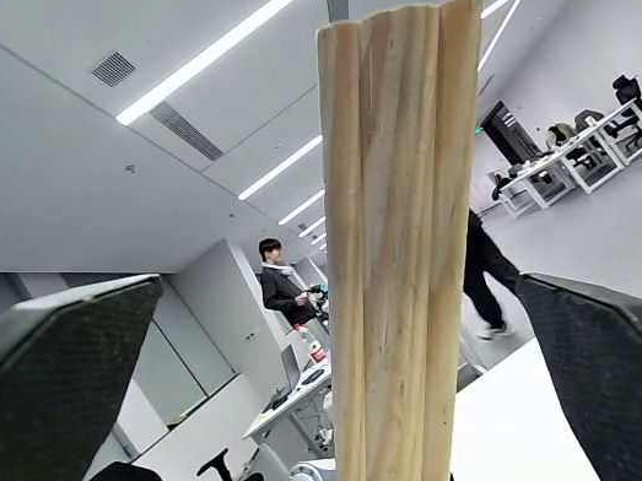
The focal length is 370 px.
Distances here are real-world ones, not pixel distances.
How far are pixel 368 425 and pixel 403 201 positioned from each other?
6.4 cm

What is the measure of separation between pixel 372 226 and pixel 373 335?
3.0cm

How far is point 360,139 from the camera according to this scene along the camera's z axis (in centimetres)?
10.1

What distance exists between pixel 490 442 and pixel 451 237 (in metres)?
0.611

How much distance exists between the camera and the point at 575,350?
0.239ft

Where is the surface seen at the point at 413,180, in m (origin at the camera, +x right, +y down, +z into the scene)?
(0.024, -0.015, 0.096)

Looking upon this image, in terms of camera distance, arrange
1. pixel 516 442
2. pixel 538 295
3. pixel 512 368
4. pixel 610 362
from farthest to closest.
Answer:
pixel 512 368, pixel 516 442, pixel 538 295, pixel 610 362

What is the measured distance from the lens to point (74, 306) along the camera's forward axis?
0.215 ft

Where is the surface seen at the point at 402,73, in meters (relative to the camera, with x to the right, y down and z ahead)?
(0.020, -0.042, 0.096)

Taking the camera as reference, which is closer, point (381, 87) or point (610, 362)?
point (610, 362)

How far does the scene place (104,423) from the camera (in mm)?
72

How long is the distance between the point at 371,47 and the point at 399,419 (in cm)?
10.0

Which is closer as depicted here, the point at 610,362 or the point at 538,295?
the point at 610,362

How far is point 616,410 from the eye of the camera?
0.061m

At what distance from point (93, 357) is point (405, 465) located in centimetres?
8.7

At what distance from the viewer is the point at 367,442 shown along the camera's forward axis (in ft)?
0.341

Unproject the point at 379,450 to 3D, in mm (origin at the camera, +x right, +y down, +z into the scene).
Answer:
(17, 61, 104)

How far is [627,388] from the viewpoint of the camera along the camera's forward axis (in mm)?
59

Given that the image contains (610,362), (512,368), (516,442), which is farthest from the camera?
(512,368)

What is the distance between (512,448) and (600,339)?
58.3 centimetres

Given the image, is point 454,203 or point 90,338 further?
point 454,203

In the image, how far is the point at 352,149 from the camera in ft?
0.332

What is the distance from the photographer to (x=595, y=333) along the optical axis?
0.066 metres
